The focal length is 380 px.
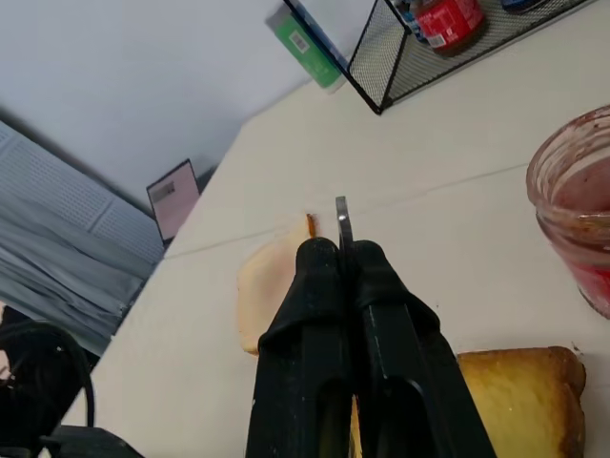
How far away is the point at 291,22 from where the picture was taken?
0.517m

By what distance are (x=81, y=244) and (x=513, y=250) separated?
4.551ft

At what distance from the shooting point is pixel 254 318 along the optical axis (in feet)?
1.139

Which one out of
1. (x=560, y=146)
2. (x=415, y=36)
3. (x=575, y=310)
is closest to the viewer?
(x=560, y=146)

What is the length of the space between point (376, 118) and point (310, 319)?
0.405 m

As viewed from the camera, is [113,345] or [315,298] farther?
[113,345]

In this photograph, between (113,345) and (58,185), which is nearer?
(113,345)

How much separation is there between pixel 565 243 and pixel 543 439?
0.075 metres

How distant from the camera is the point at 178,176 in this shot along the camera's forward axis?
107.2 centimetres

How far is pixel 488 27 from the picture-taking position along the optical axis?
37.8 cm

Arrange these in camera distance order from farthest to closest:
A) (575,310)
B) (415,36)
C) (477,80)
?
(415,36)
(477,80)
(575,310)

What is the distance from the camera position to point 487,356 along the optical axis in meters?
0.176

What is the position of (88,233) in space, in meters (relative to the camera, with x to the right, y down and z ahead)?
(-0.750, 0.005, 1.318)

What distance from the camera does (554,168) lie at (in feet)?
0.485

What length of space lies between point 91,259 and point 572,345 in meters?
1.415

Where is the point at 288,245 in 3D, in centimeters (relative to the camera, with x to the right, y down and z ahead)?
(-1.3, 1.4, 38.2)

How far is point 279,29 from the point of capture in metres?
0.526

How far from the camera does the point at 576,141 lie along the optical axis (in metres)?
0.145

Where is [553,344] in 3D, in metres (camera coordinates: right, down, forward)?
(0.118, 0.053, 0.175)

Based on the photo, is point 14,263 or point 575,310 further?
point 14,263

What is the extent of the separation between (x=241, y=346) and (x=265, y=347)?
0.310 meters

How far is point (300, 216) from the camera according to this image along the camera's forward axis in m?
0.400

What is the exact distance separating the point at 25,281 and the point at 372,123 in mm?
1240
